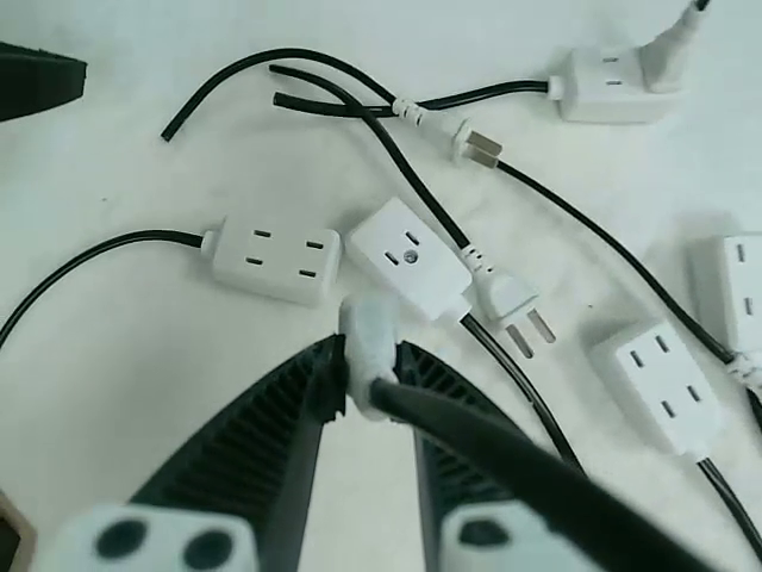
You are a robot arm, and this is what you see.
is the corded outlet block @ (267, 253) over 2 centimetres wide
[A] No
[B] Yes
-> [B]
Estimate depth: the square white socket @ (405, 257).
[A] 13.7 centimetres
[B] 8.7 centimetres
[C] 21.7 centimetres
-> [C]
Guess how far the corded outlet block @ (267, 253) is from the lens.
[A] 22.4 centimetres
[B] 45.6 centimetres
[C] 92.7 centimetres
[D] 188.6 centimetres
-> [A]
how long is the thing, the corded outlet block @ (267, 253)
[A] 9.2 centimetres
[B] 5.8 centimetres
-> [B]
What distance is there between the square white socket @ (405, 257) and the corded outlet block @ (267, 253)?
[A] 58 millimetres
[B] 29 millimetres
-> [A]
